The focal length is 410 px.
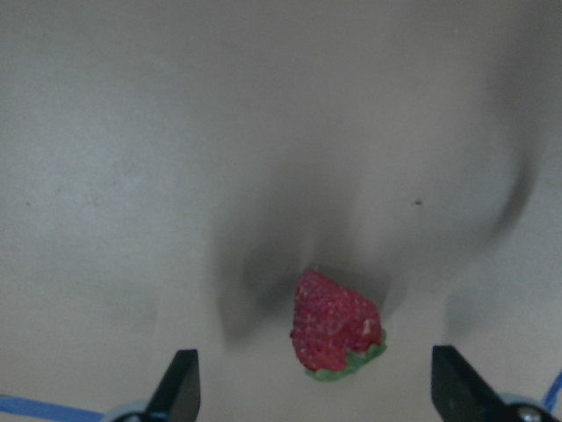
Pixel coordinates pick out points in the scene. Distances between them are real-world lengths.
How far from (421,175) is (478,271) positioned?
0.045 meters

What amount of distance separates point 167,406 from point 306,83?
103 millimetres

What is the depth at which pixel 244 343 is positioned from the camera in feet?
0.532

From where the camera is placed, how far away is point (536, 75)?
0.128 metres

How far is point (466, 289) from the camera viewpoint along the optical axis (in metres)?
0.155

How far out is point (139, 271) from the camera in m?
0.150

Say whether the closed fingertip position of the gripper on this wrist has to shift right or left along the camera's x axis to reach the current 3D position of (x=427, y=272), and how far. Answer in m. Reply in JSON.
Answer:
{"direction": "right", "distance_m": 0.042}

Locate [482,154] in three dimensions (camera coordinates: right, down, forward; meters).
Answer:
(0.067, -0.020, 0.137)

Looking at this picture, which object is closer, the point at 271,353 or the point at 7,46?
the point at 7,46

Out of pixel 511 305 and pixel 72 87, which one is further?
pixel 511 305

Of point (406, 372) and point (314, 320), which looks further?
point (406, 372)

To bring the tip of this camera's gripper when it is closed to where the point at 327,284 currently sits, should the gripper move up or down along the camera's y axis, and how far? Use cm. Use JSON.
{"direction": "up", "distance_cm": 3.3}

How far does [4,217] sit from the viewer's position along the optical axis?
0.464 feet

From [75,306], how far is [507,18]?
0.177m

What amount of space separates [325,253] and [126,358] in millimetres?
91

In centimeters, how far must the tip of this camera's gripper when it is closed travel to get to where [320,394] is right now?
2.3

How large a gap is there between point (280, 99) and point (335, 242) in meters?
0.054

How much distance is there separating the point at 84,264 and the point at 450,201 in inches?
5.24

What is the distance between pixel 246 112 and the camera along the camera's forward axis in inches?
5.15

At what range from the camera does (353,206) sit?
0.143 m

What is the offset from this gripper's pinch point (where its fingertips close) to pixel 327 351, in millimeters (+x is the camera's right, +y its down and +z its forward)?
(2, -13, -29)

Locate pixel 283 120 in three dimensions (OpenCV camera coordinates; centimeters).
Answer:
(0.0, -3.0, 13.2)

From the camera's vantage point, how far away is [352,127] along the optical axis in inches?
5.24

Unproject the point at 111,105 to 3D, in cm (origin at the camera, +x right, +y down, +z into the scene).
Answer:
(-5.4, -3.4, 12.9)

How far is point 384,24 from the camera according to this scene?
12.3 centimetres
